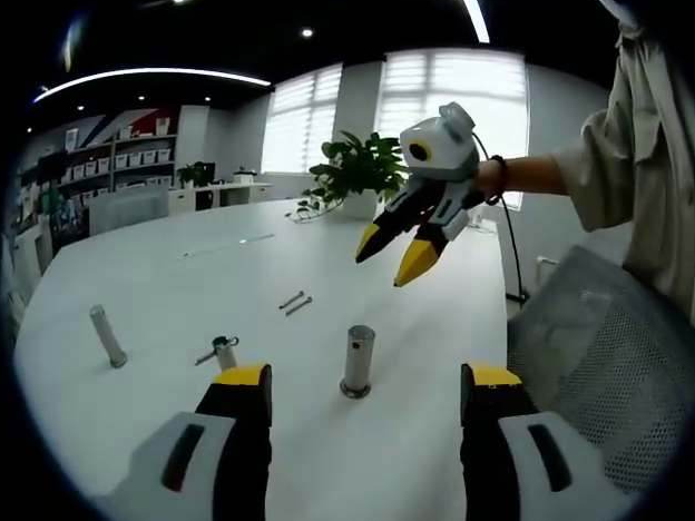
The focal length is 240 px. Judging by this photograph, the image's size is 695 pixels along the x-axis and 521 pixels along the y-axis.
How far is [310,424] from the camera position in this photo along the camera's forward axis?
146 millimetres

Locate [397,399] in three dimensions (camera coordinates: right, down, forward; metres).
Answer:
(0.041, 0.120, 0.175)

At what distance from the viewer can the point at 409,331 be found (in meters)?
0.272

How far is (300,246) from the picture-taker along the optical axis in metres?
0.547

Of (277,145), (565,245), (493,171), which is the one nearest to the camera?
(493,171)

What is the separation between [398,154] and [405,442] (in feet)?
3.054

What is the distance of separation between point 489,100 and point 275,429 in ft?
9.115

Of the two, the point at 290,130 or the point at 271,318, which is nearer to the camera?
the point at 271,318

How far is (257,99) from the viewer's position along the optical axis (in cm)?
371.4

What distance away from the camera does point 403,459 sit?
0.391 feet

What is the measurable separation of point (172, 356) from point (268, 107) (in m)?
4.680

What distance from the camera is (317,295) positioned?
0.339 metres

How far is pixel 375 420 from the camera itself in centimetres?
15.5

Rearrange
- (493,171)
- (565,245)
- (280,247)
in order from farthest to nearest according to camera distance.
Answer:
(565,245), (280,247), (493,171)

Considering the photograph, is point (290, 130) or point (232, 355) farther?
point (290, 130)

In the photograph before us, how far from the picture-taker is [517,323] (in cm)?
27.2

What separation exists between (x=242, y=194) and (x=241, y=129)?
2274 millimetres

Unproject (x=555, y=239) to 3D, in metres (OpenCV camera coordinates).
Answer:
(1.996, -0.211, 1.616)

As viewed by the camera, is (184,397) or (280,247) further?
(280,247)

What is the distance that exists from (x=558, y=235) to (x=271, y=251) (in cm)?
245.4

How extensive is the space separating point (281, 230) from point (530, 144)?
2.365m

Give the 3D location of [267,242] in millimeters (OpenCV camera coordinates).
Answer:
(-196, -45, 557)

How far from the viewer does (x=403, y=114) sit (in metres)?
2.275
